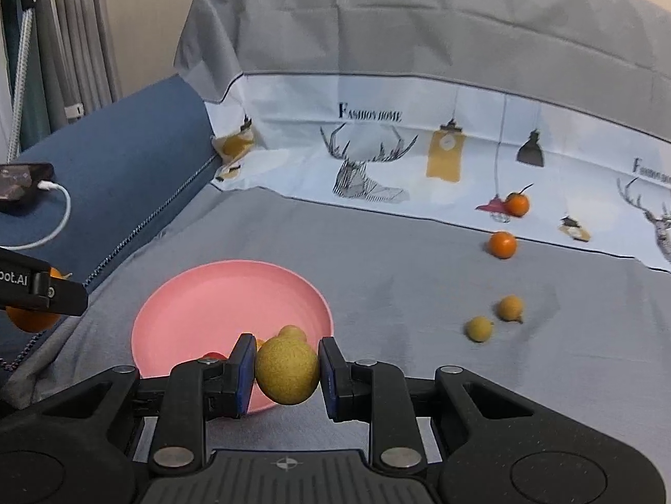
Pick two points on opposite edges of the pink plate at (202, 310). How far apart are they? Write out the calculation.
Actual size ≈ 19.7 cm
Edges: (133, 329), (321, 295)
Size in pixels = sqrt((321 - 133)^2 + (329 - 295)^2) = 191 px
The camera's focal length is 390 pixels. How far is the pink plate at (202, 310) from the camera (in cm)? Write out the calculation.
Depth = focal length * actual size / size in pixels = 390 * 19.7 / 191 = 40.2 cm
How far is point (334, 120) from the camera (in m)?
0.680
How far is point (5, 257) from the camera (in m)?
0.108
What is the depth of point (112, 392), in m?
0.079
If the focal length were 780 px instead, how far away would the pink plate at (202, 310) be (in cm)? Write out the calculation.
Depth = focal length * actual size / size in pixels = 780 * 19.7 / 191 = 80.5 cm
